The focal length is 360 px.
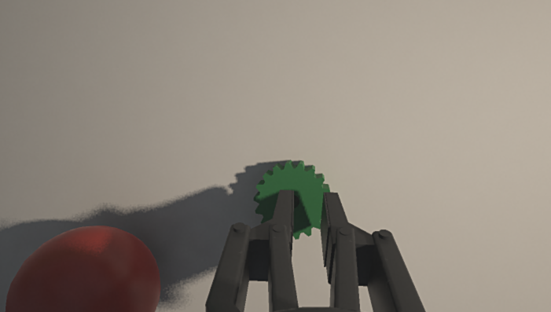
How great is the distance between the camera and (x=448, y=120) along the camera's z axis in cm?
18.6

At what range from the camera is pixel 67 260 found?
0.525 feet

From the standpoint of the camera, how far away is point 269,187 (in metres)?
0.187

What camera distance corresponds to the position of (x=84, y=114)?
209 mm

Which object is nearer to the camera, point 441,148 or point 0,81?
point 441,148

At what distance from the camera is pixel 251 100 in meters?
0.197

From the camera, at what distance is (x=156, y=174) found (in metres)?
0.208

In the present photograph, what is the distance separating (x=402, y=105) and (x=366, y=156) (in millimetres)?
33

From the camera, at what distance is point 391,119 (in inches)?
7.46

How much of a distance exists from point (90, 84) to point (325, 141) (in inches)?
5.39

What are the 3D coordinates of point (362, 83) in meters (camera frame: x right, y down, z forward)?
(0.047, -0.039, 0.189)

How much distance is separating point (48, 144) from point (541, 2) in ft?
0.915

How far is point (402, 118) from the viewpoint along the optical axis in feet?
0.619

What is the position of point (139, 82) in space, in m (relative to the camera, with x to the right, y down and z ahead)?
(-0.076, -0.041, 0.203)

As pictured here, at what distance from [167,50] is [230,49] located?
36mm
